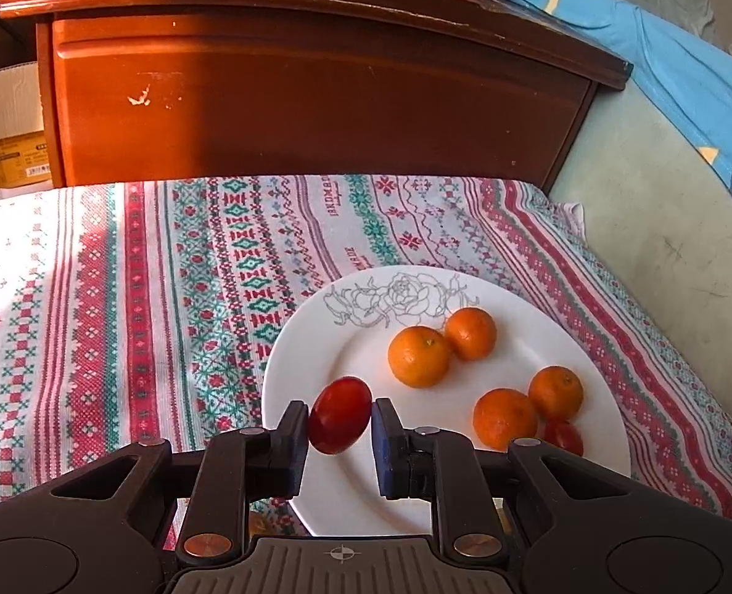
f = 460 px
Between the red fruit seen at 340,414 and the wooden cabinet seen at 319,103, the lens is nearest to the red fruit.
The depth at the white plate seen at 306,368 is 0.221 m.
The estimated depth of the patterned cloth seen at 35,319 from the camera is 0.206 m.
